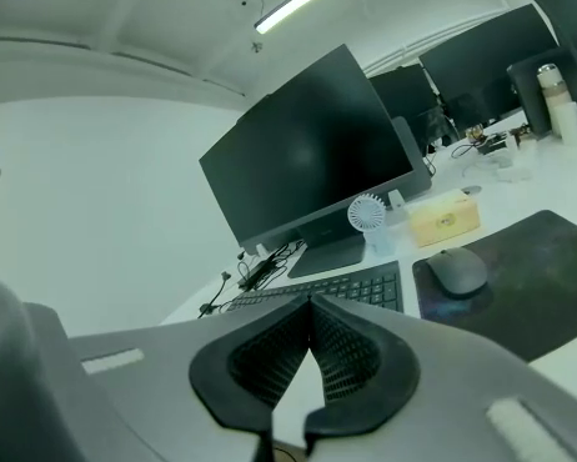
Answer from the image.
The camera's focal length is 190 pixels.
### depth from camera for the spot at pixel (456,74)
Answer in inches. Digits only.
15.7

### i need the depth for the spot at pixel (359,192)
Answer in inches. Digits only.
14.7

### If I'm looking through this camera, how far away is the spot at pixel (345,110) in inches? Digits only.
12.6

### Say how far the spot at pixel (344,106) is from the spot at pixel (345,110). Answer in inches. Digits only.
0.3

